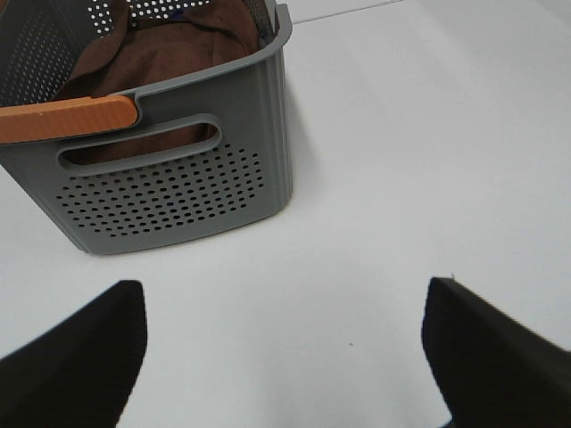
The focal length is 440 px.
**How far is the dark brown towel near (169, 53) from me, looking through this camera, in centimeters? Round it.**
45

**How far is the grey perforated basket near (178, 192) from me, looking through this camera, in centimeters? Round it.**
37

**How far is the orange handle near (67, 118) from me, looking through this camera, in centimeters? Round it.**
29

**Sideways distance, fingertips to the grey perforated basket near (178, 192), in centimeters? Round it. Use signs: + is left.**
9

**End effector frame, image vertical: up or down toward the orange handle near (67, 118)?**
up

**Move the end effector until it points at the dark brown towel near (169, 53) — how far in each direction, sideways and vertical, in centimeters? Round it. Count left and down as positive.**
(11, -5)

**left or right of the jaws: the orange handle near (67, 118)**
left

